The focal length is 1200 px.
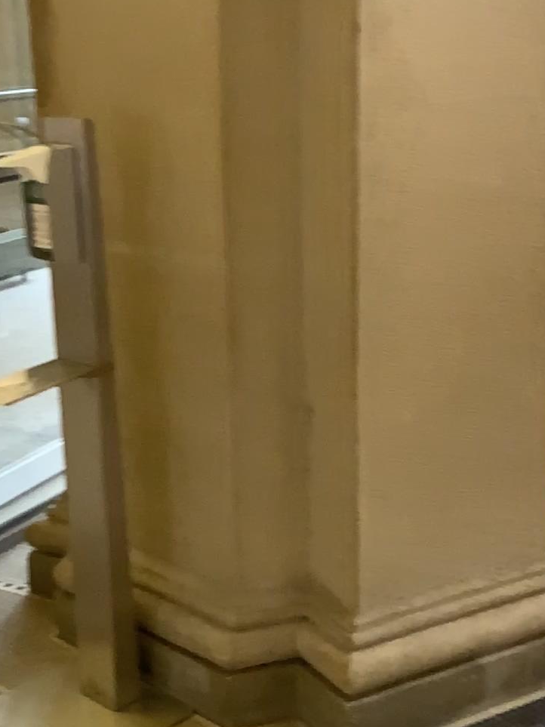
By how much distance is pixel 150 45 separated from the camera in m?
2.51

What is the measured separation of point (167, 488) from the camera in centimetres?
279

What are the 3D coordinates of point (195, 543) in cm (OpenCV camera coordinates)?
(-18, 41, 273)

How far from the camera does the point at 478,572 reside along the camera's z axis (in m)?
2.77

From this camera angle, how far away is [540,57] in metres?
2.52

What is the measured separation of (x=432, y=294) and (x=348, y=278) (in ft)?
0.68

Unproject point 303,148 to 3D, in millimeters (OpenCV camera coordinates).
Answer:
(61, -439, 2466)

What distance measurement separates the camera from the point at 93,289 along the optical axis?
2590 mm

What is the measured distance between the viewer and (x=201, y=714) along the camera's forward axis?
2.70 m

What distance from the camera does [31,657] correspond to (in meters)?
2.99

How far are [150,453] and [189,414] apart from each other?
0.22 metres

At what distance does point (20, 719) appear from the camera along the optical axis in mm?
2706

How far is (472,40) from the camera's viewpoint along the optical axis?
2.42m

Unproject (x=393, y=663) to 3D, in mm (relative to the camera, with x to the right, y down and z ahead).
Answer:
(262, 650, 2613)
